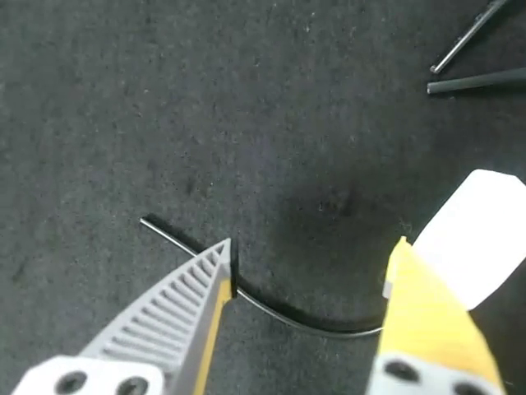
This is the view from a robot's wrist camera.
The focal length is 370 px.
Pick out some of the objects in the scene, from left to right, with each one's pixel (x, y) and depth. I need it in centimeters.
1. white plastic piece: [102, 377]; 7.0 cm
2. white plastic piece: [167, 327]; 8.8 cm
3. thin black cable: [294, 318]; 15.9 cm
4. white plastic piece: [477, 239]; 12.2 cm

